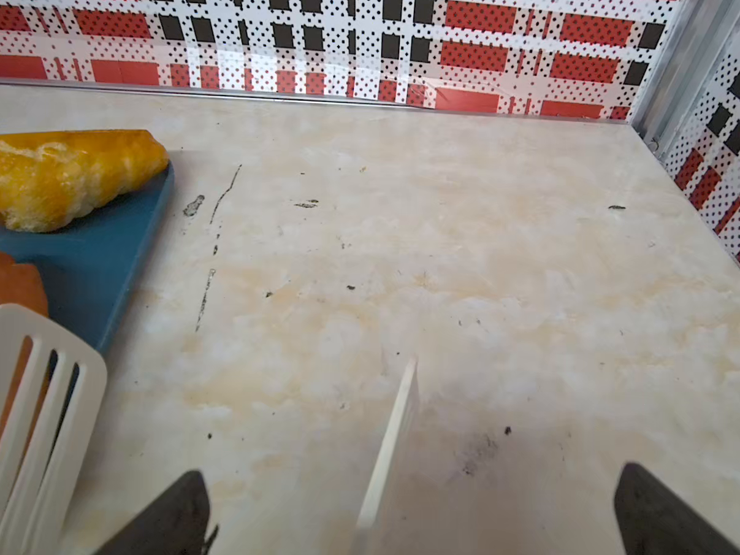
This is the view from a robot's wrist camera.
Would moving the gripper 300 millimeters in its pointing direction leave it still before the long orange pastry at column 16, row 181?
nope
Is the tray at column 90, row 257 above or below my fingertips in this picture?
above
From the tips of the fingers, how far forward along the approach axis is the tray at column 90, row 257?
approximately 15.2 centimeters
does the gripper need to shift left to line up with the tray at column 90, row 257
yep
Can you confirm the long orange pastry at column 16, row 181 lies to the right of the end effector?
nope
